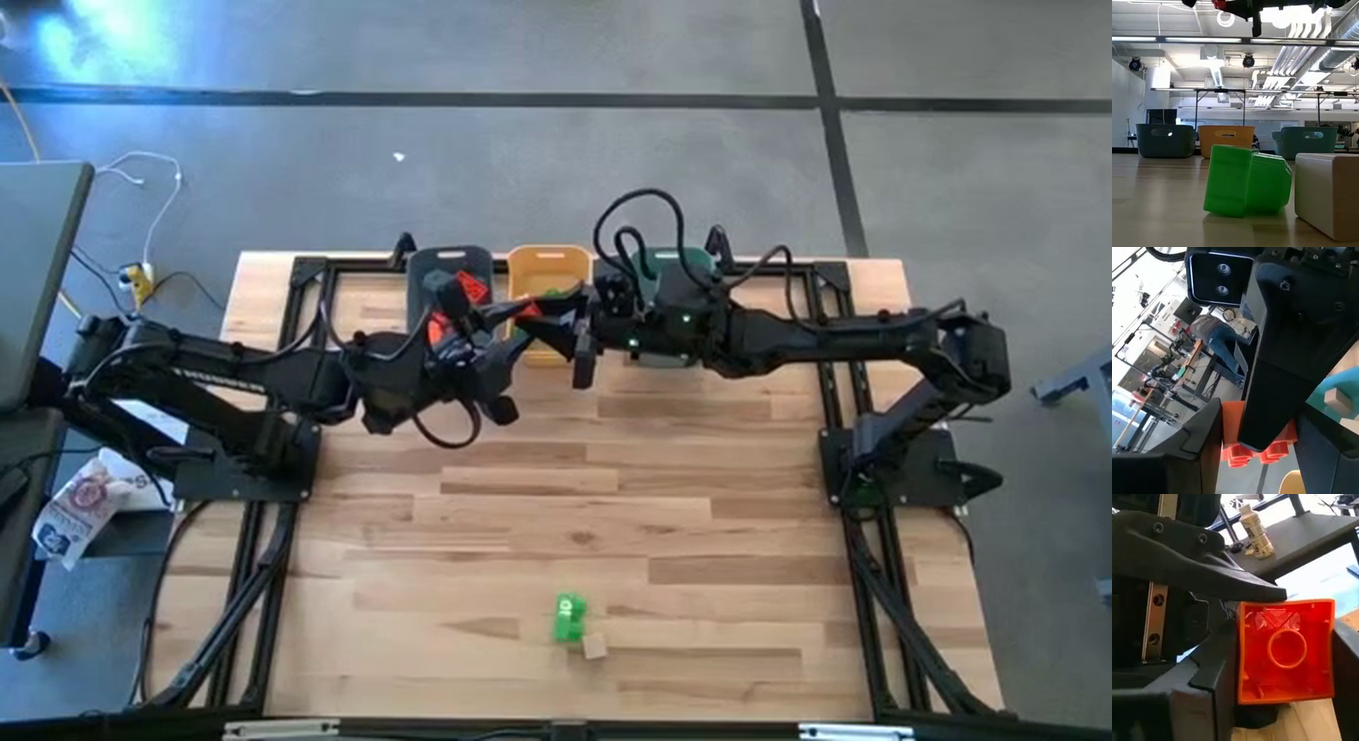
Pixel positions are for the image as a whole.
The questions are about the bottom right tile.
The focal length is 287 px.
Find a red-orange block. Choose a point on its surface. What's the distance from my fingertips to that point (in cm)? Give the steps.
Where the fingertips would meet: pixel (1279, 632), depth ≈ 10.9 cm
Red-orange block: pixel (1286, 643), depth ≈ 9.3 cm
Forward = object depth − fingertip depth = 9.3 − 10.9 = -1.6 cm
Right of the fingertips ≈ 0.1 cm
Down from the fingertips ≈ 0.1 cm
Straight-line distance = √(forward² + right² + down²) = √((-1.6)² + 0.1² + 0.1²) = 1.6 cm
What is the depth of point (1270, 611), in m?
0.09
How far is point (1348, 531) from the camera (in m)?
0.92
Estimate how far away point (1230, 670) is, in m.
0.07
